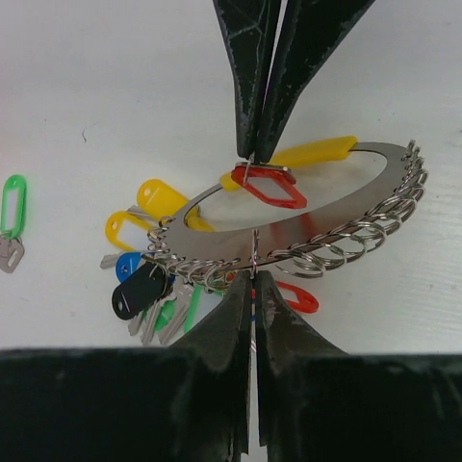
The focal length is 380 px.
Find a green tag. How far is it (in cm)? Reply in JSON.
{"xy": [15, 187], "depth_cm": 27.5}
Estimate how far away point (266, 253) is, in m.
0.145
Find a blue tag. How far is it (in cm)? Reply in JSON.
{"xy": [126, 265], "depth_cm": 23.2}
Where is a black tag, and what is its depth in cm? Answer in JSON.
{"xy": [145, 286], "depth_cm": 21.9}
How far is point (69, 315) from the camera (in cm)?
24.6
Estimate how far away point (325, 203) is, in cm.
20.6
